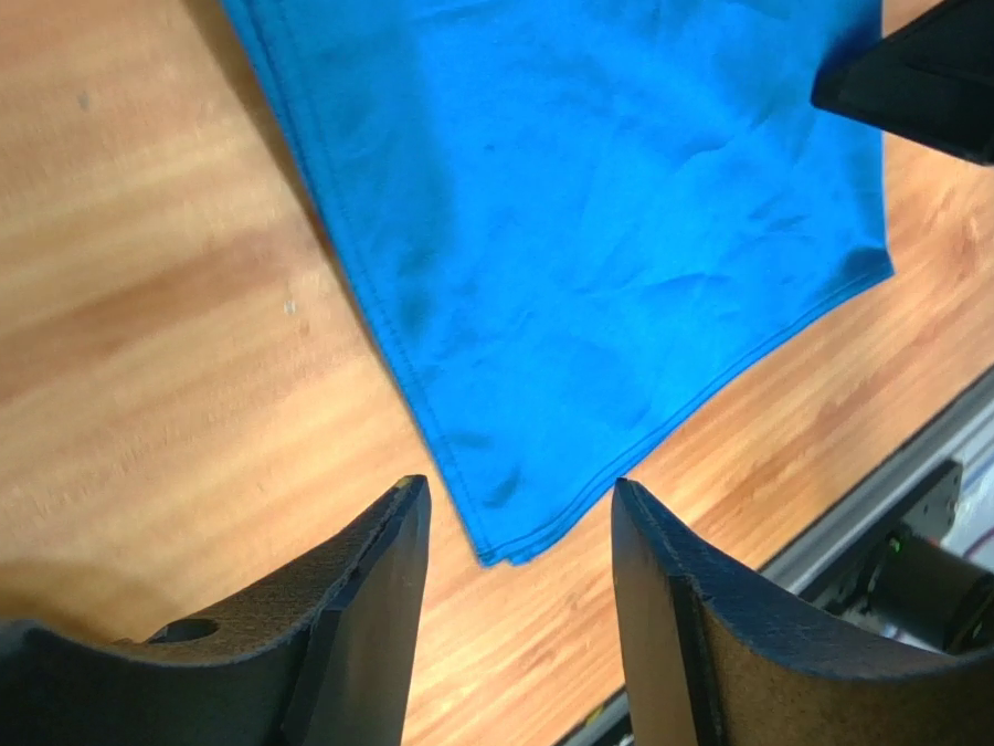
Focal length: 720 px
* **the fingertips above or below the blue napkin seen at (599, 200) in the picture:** below
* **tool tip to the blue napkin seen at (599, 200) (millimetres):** 134
